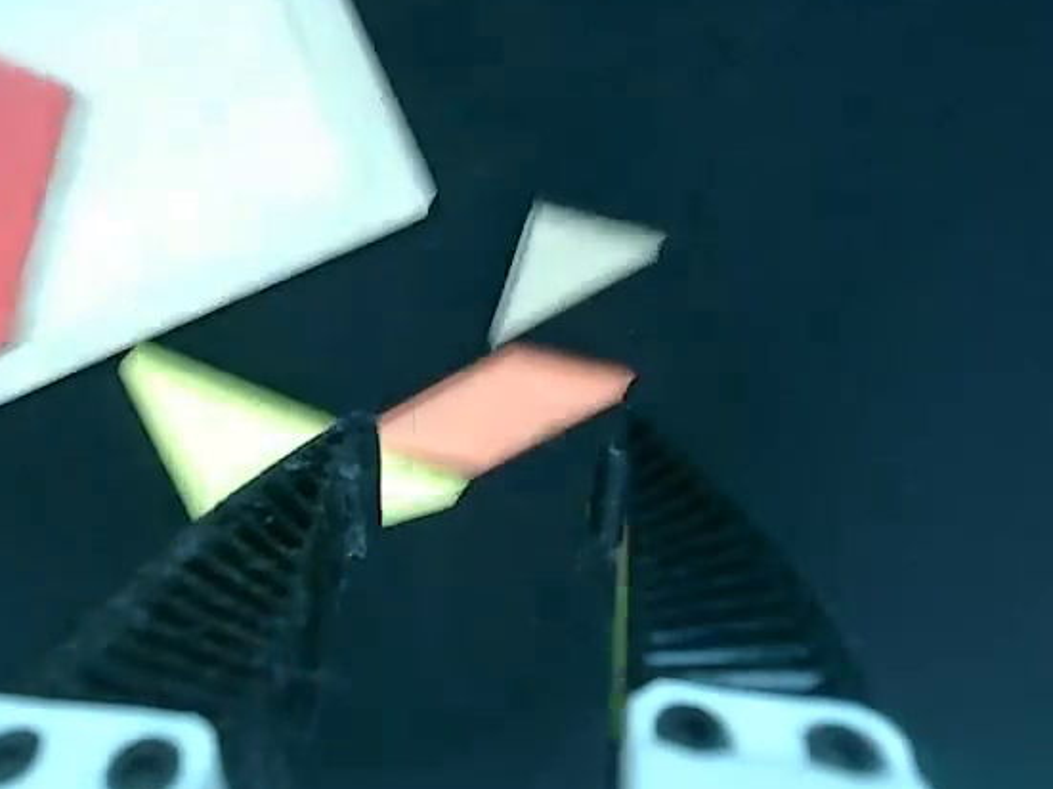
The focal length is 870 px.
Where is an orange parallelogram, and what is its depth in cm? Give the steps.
Location: (501, 405)
Endpoints: (404, 455), (594, 360)
Span in pixels = √((594 - 404)² + (455 - 360)²) = 212 px
Physical span ≈ 6.1 cm
Distance = focal length · physical span / span in pixels = 870 · 6.1 / 212 = 25.0 cm
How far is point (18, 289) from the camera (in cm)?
20.3
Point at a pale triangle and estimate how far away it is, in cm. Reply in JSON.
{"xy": [568, 262], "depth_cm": 23.5}
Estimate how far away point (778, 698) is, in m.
0.08
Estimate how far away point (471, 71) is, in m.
0.21
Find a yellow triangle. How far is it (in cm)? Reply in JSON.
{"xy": [236, 428], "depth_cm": 23.2}
